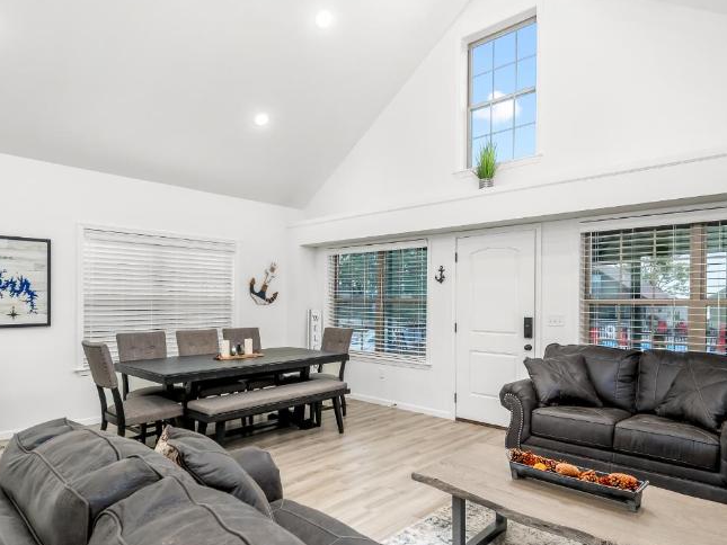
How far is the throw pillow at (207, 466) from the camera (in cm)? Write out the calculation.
Edge pixels: (160, 435), (273, 516)
Actual size ≈ 40.8 cm
Size in pixels = √((273 − 160)² + (516 − 435)²) = 139 px
Focal length ≈ 480 px
Distance = focal length × actual size / size in pixels = 480 × 40.8 / 139 = 140.9 cm
